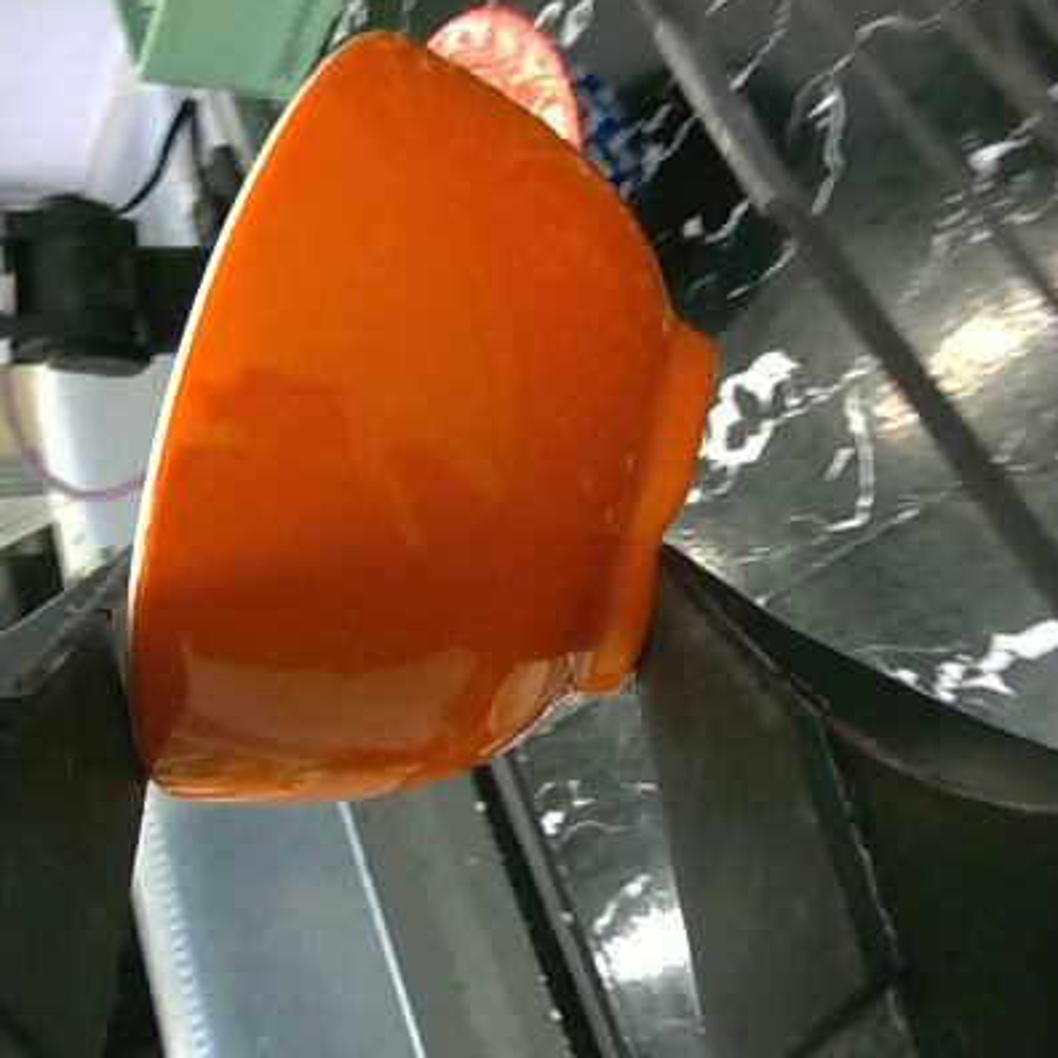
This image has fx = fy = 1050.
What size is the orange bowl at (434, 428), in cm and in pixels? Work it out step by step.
Real size ≈ 8.7 cm
Edge pixels: (322, 798), (524, 114)
Apparent size = √((524 - 322)² + (798 - 114)²) = 713 px
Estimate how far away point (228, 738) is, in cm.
11.5
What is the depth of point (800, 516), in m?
0.312
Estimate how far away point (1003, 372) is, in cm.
25.8
